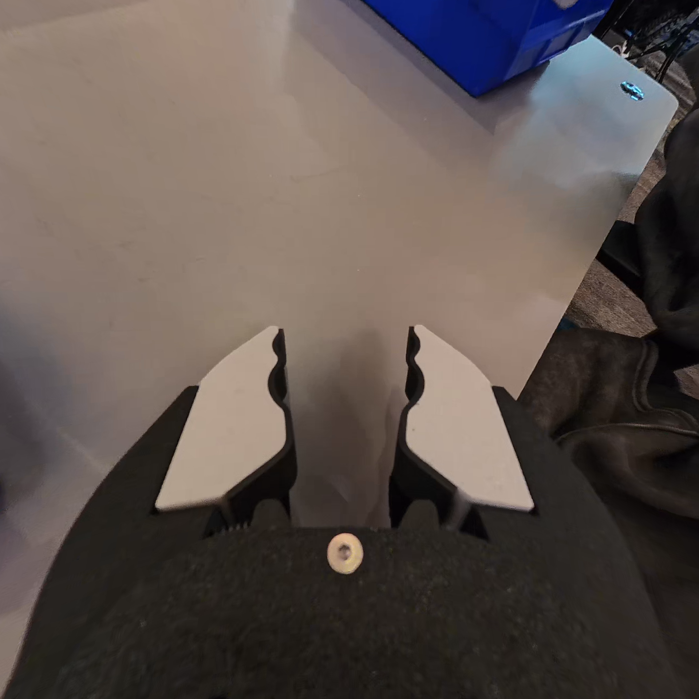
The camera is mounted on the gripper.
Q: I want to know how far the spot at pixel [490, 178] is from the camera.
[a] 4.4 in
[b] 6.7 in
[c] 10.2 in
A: [c] 10.2 in
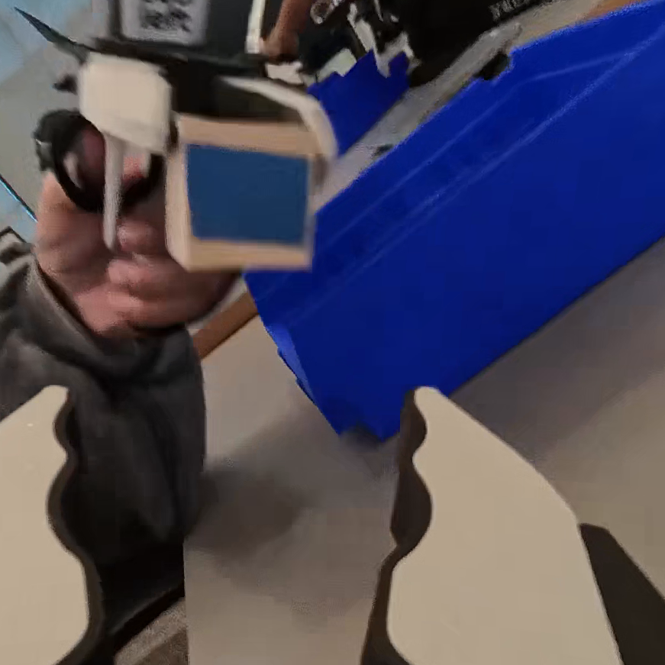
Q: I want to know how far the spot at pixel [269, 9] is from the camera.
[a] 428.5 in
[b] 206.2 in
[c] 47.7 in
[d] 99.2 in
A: [d] 99.2 in
